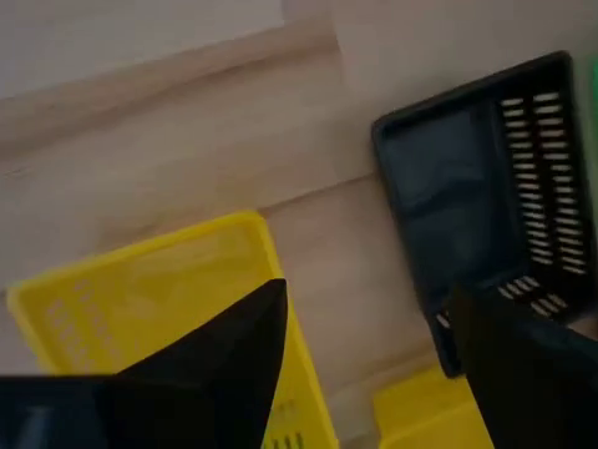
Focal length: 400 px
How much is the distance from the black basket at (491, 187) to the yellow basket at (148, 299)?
about 22.6 cm
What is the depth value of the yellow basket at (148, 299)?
about 24.6 cm
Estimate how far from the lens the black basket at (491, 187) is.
about 25.5 cm
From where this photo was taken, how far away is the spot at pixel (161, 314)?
about 24.9 cm
